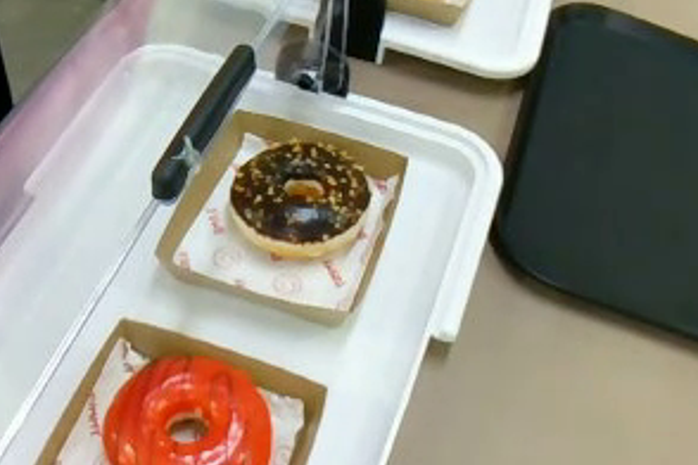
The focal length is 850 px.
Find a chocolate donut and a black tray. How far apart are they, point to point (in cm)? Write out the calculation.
Chocolate donut: at (297, 200), depth ~ 56.9 cm
Black tray: at (656, 198), depth ~ 60.9 cm
Offset across the image ~ 28.2 cm
Depth offset = 60.9 - 56.9 = 4.0 cm
Straight-line distance = sqrt(offset across the image**2 + depth offset**2) = sqrt(28.2**2 + 4.0**2) = 28.5 cm
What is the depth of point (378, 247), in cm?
55.3
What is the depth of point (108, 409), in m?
0.473
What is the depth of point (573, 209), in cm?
59.9
